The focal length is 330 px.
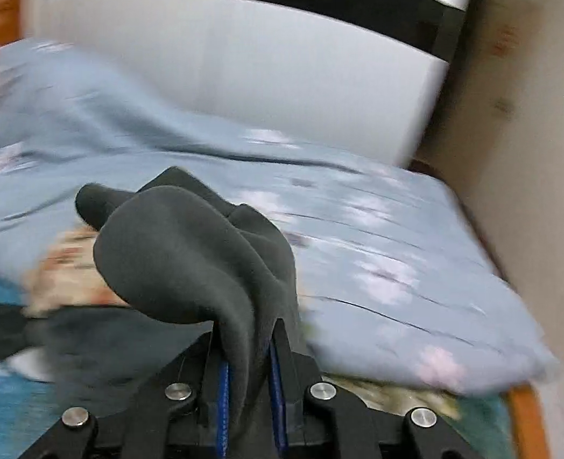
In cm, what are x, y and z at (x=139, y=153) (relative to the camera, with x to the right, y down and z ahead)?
(-41.3, -22.6, 88.9)

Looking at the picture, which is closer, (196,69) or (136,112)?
(136,112)

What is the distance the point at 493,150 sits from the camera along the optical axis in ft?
6.228

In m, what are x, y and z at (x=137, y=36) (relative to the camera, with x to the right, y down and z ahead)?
(-0.677, -0.960, 1.315)

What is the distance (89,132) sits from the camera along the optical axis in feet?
2.697

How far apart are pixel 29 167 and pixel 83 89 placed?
0.300 m

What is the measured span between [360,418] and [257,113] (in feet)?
5.376

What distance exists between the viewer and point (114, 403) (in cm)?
30.4

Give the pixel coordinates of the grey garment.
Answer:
(191, 261)

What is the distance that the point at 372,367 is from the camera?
1.740ft

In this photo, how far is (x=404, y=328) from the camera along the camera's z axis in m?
0.587

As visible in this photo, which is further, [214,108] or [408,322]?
[214,108]

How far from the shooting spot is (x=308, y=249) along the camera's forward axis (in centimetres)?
69.9

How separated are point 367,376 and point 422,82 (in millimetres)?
1470

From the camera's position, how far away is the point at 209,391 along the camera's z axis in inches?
2.75

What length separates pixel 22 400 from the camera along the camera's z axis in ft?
1.094

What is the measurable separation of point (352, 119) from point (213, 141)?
869 mm

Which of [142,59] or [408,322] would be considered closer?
[408,322]
